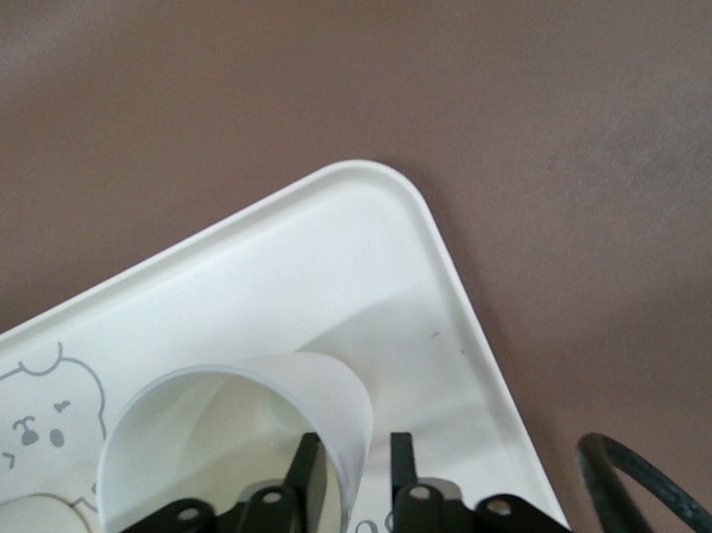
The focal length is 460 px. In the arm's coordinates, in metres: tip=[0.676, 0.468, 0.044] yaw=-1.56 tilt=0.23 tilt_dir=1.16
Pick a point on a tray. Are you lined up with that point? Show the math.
Tray: at (336, 268)
Where the gripper would land: (360, 449)
Offset right in the picture ≈ -0.019 m
Offset up in the picture ≈ 0.068 m
Picture right, in the arm's axes = (cos(yaw), sin(yaw)) = (cos(-1.56), sin(-1.56)) = (0.011, -1.000)
Picture up, in the arm's axes = (-sin(yaw), cos(yaw)) = (1.000, 0.011)
Move = offset right × picture right + offset up × picture up = -0.019 × (0.011, -1.000) + 0.068 × (1.000, 0.011) = (0.068, 0.020) m
New position = tip + move = (0.676, 0.468) + (0.068, 0.020) = (0.744, 0.488) m
Length of the move = √(0.068² + 0.020²) = 0.071 m
Lined up (within 0.02 m)? 0.071 ≥ 0.02, so no
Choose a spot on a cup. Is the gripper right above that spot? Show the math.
Cup: at (211, 430)
Where the gripper would land: (360, 449)
Offset right in the picture ≈ -0.060 m
Offset up in the picture ≈ 0.004 m
Picture right, in the arm's axes = (cos(yaw), sin(yaw)) = (cos(-1.56), sin(-1.56)) = (0.011, -1.000)
Picture up, in the arm's axes = (-sin(yaw), cos(yaw)) = (1.000, 0.011)
Move = offset right × picture right + offset up × picture up = -0.060 × (0.011, -1.000) + 0.004 × (1.000, 0.011) = (0.003, 0.060) m
New position = tip + move = (0.676, 0.468) + (0.003, 0.060) = (0.679, 0.528) m
Length of the move = √(0.003² + 0.060²) = 0.060 m
Lined up (within 0.02 m)? 0.060 ≥ 0.02, so no
